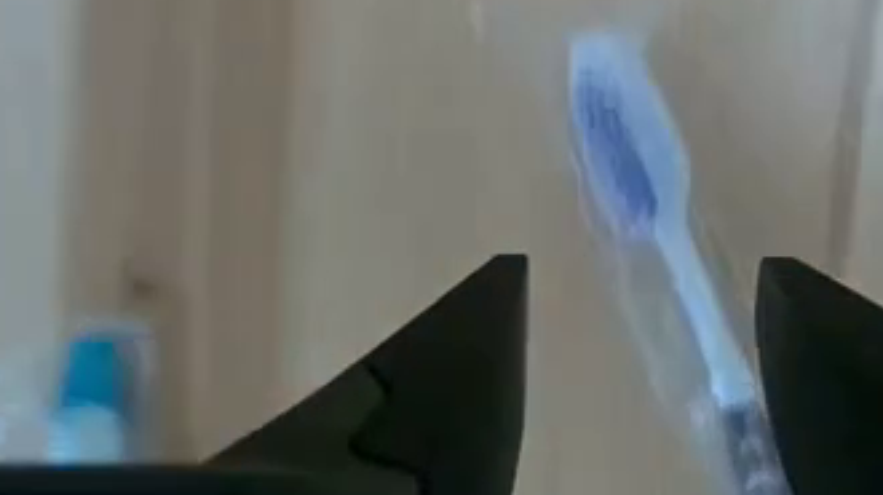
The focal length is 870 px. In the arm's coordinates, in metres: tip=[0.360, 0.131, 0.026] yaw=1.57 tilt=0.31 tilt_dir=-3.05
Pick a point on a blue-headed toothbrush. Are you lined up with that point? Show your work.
Blue-headed toothbrush: at (648, 204)
Where the gripper would land: (631, 242)
Gap right in the picture ≈ 0.003 m
Gap up in the picture ≈ 0.007 m
Picture right, in the arm's axes = (cos(yaw), sin(yaw)) = (cos(1.57), sin(1.57)) = (0.001, 1.000)
Picture up, in the arm's axes = (-sin(yaw), cos(yaw)) = (-1.000, 0.001)
Move = gap right × picture right + gap up × picture up = 0.003 × (0.001, 1.000) + 0.007 × (-1.000, 0.001) = (-0.007, 0.003) m
Target = tip + move = (0.360, 0.131) + (-0.007, 0.003) = (0.353, 0.134) m
Distance to move = √((-0.007)² + 0.003²) = 0.008 m
Lined up (within 0.02 m)? 0.008 < 0.02, so yes
